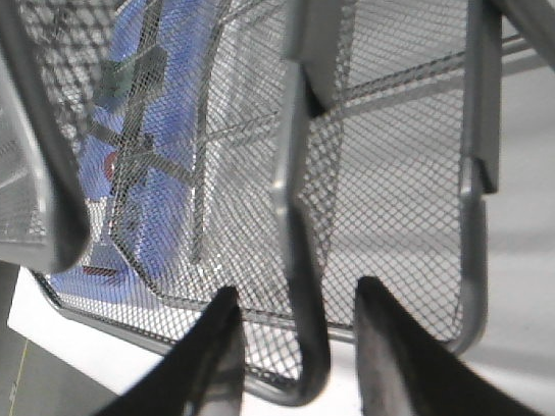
Query: Distance of pixel x=295, y=187 from the lens?
Result: It's roughly 8.8 cm from the lens.
Query: Which is closer to where the photo was taken from, pixel x=418, y=91 or pixel x=536, y=331?
Result: Pixel x=536, y=331.
Query: What's the distance to pixel x=293, y=75 from the camera position?
Result: Maybe 8.9 cm.
Query: What is the depth value of pixel x=433, y=214?
Result: Roughly 21.5 cm.
Query: In this picture, how far from the camera is pixel x=476, y=249?
Result: Depth: 13.3 cm.
